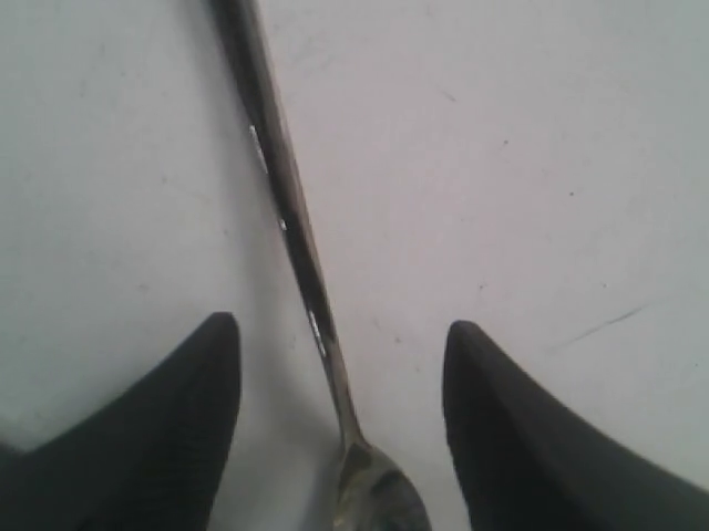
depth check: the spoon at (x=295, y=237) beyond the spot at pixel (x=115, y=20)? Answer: Yes.
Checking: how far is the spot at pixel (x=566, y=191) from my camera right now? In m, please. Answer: Somewhere near 0.154 metres.
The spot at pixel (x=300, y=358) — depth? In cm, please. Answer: That's 14.6 centimetres.
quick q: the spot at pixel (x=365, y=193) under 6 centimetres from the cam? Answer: No.
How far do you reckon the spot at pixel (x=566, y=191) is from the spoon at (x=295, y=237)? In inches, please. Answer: Roughly 3.0 inches in a straight line.
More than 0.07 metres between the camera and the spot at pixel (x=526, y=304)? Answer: Yes.
